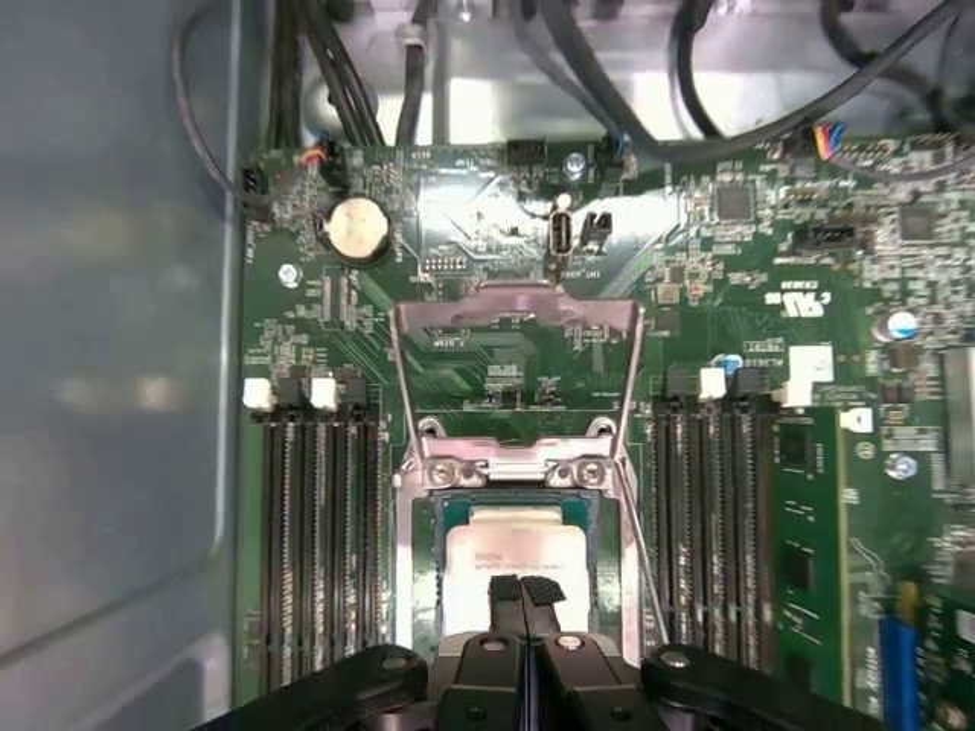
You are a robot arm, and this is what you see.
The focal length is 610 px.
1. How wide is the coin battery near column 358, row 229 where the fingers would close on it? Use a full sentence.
A grasp on the coin battery near column 358, row 229 requires a jaw opening of about 2.3 centimetres.
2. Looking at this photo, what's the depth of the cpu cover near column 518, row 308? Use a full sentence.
The cpu cover near column 518, row 308 lies at roughly 19.6 centimetres from the camera.
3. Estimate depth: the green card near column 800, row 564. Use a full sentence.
The green card near column 800, row 564 sits 16.8 centimetres from the camera.
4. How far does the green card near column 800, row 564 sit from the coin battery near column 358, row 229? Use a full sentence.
The estimated distance from the green card near column 800, row 564 to the coin battery near column 358, row 229 is 16.5 centimetres.
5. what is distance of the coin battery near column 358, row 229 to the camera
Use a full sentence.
The coin battery near column 358, row 229 lies at roughly 19.5 centimetres from the camera.
